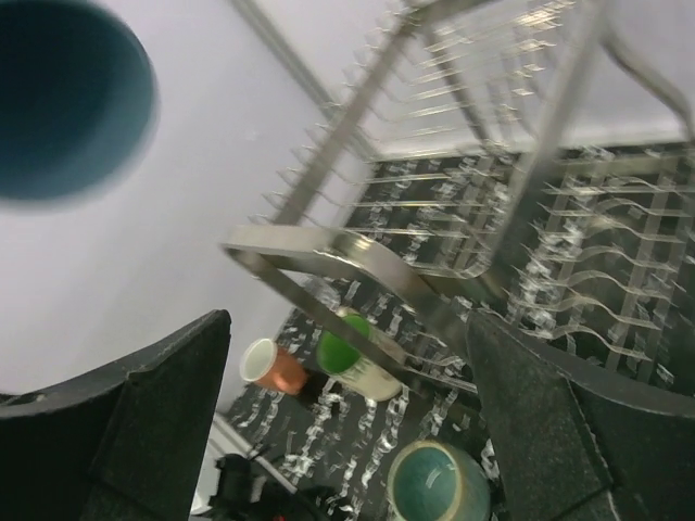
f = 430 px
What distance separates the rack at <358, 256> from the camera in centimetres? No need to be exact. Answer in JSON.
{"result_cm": 24}
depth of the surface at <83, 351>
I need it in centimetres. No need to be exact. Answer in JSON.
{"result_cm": 76}
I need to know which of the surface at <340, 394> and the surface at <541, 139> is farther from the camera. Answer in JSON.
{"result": "surface at <340, 394>"}
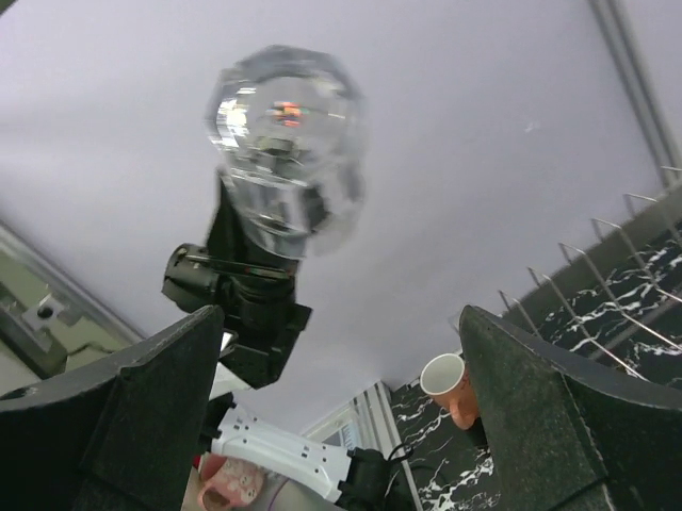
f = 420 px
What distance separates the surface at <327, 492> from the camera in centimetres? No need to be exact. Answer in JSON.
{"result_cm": 59}
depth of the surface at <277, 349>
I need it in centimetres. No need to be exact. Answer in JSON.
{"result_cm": 42}
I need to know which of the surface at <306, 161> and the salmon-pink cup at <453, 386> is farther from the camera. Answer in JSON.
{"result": "salmon-pink cup at <453, 386>"}
